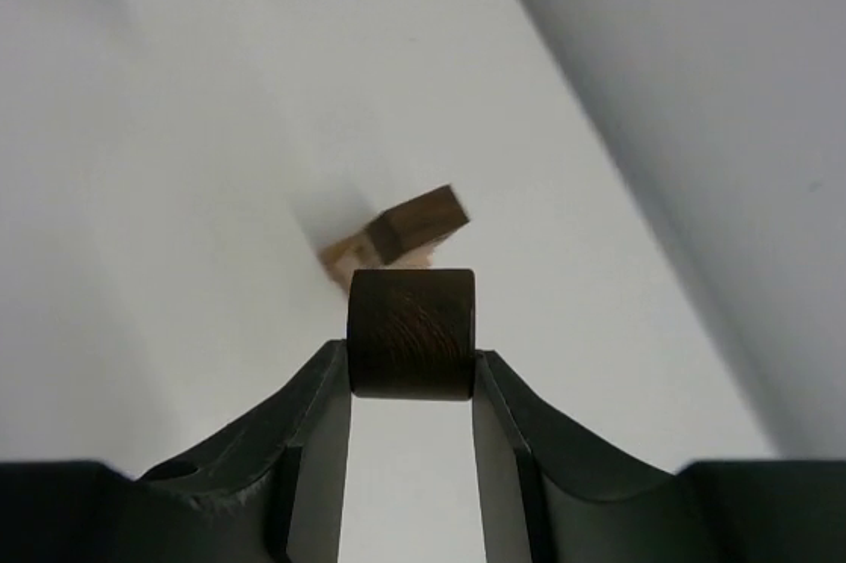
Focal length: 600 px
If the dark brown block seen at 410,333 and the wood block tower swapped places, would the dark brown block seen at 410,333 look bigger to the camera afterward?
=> No
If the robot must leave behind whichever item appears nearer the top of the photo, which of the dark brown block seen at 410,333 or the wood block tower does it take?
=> The dark brown block
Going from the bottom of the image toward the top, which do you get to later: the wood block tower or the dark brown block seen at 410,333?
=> The wood block tower
